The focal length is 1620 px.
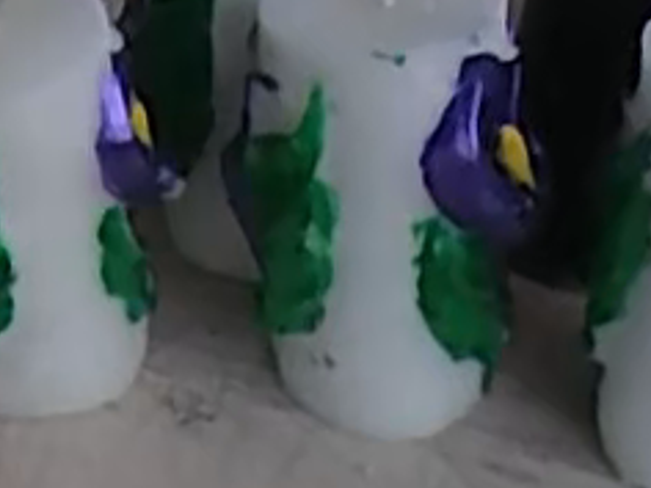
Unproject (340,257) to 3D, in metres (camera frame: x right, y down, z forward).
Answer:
(0.003, 0.003, 0.355)

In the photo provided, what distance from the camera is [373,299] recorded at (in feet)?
1.19

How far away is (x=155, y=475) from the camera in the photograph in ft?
1.24

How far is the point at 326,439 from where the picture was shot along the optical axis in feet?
1.28

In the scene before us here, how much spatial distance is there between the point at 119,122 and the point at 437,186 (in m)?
0.07

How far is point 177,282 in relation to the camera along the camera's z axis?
1.430ft

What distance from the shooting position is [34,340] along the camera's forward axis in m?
0.38

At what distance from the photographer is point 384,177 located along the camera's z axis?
34.1 cm

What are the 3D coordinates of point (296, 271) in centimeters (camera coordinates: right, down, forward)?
(-0.7, 0.6, 36.4)

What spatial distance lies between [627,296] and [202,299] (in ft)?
0.41

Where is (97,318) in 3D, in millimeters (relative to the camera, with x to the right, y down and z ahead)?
(-54, 18, 379)

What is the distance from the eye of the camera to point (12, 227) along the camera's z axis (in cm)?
34.8

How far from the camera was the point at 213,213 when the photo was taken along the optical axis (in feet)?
1.39

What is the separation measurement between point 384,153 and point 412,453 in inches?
3.32

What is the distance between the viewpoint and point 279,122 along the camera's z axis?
1.142ft
